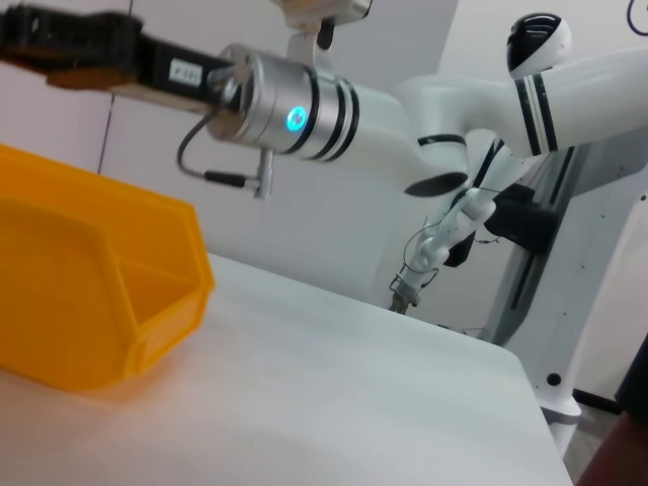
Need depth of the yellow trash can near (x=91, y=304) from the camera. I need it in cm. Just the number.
38.2
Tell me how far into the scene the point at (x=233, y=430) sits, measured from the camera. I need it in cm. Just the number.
42.1
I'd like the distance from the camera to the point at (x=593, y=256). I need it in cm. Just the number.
186.1
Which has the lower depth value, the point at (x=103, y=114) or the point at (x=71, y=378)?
point at (x=71, y=378)
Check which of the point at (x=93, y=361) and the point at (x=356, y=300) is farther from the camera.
point at (x=356, y=300)
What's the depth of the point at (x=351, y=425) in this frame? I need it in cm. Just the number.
47.4
